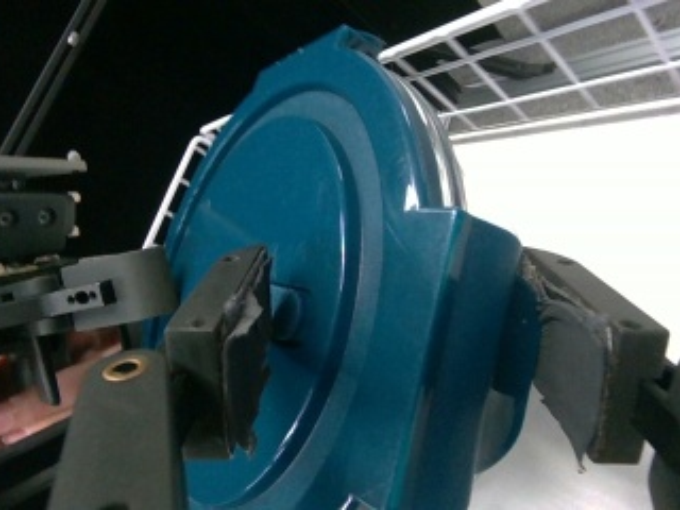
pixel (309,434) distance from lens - 0.09 metres
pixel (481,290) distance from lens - 0.08 metres
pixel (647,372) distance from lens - 0.07 metres
